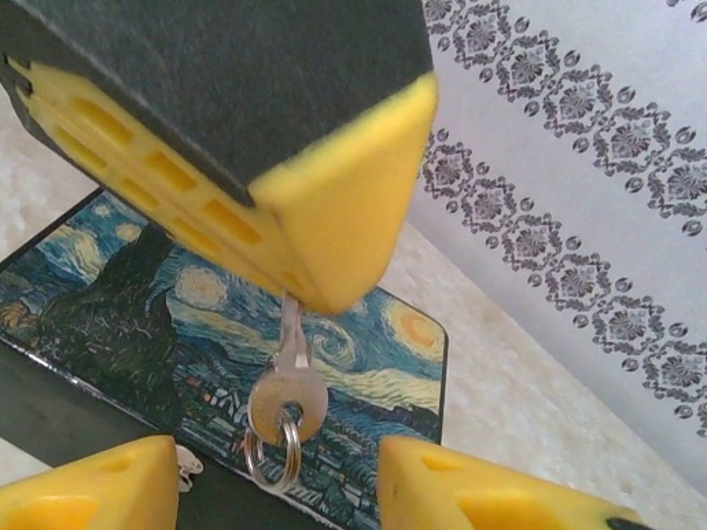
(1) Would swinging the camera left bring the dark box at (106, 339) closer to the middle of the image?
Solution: Yes.
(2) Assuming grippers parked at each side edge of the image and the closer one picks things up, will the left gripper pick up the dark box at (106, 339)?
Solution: Yes.
